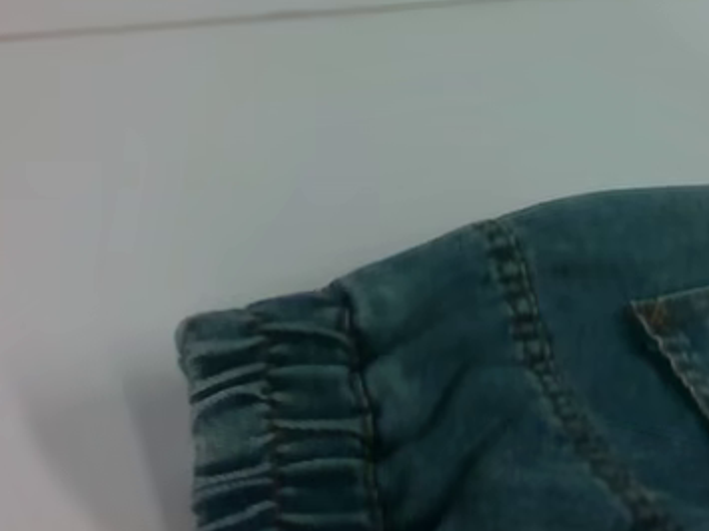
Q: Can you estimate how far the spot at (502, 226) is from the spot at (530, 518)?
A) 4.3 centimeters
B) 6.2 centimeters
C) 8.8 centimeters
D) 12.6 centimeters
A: C
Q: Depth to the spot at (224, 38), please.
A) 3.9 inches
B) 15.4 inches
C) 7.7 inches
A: B
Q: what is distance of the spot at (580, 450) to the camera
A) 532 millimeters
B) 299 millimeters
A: B
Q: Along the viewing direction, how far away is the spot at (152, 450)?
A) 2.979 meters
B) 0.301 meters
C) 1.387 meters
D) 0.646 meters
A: B
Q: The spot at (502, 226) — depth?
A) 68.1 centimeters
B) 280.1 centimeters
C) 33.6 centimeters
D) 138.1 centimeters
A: C
